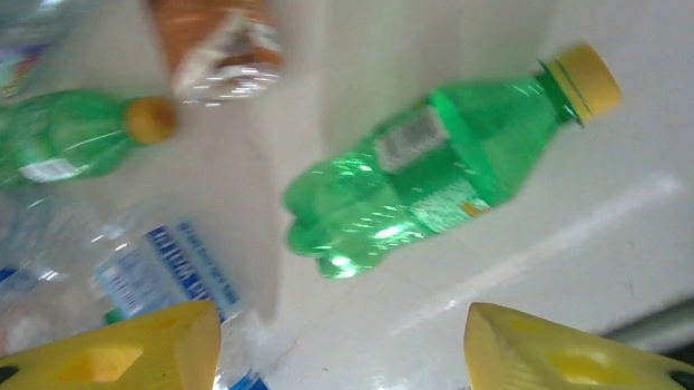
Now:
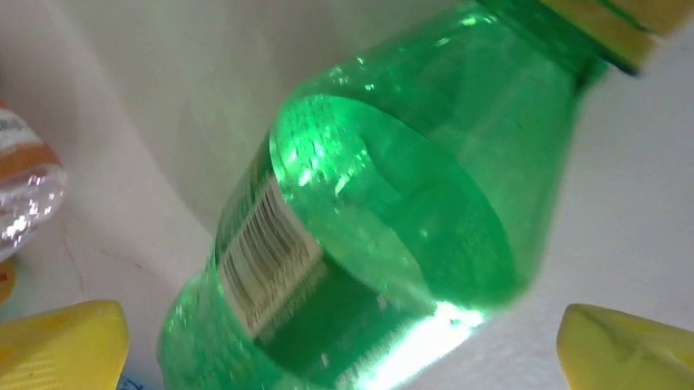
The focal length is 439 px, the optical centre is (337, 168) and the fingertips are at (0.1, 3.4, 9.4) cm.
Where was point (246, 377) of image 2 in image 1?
[372, 190]
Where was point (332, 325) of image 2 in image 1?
[429, 173]
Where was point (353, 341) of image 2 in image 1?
[435, 182]
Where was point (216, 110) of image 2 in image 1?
[377, 86]
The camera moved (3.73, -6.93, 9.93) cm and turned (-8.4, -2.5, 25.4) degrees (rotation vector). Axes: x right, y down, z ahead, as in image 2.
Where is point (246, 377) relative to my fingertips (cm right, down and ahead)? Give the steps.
Same point in image 1: (372, 190)
Lens distortion: small
Without the rotation = (372, 190) rotated by (8.4, 2.5, -25.4) degrees = (383, 106)
Disparity in y = 106 - 377 = -271 px
Pixels from centre = 106 - 168 = -62 px
Depth = (focal length * move down - pixels from centre * move ahead) / disparity = (439 * (-6.93) - (-62) * 9.93) / (-271) = (-3042.27 - (-615.66)) / (-271) = -2426.61 / (-271) = 9.0 cm
Right of the camera = (x - centre x) * depth / focal length = (246 - 337) * 9.0 / 439 = -1.9 cm
Down from the camera = (y - centre y) * depth / focal length = (377 - 168) * 9.0 / 439 = 4.3 cm
From the fingertips = (right, down, depth) - fingertips = (-1.9, 4.3, 9.0) - (0.1, 3.4, 9.4) = (-2.0, 0.9, -0.4) cm
Would closing now pinch that exact spot? yes
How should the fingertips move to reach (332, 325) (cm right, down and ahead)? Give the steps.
Same point in image 1: (429, 173)
Lens distortion: small
Without the rotation = (429, 173) rotated by (8.4, 2.5, -25.4) degrees = (429, 65)
Disparity in y = 65 - 325 = -260 px
Pixels from centre = 65 - 168 = -103 px
Depth = (focal length * move down - pixels from centre * move ahead) / disparity = (439 * (-6.93) - (-103) * 9.93) / (-260) = (-3042.27 - (-1022.79)) / (-260) = -2019.48 / (-260) = 7.8 cm
Right of the camera = (x - centre x) * depth / focal length = (332 - 337) * 7.8 / 439 = -0.1 cm
Down from the camera = (y - centre y) * depth / focal length = (325 - 168) * 7.8 / 439 = 2.8 cm
From the fingertips = (right, down, depth) - fingertips = (-0.1, 2.8, 7.8) - (0.1, 3.4, 9.4) = (-0.2, -0.6, -1.6) cm
Would closing now pinch that exact spot? maybe
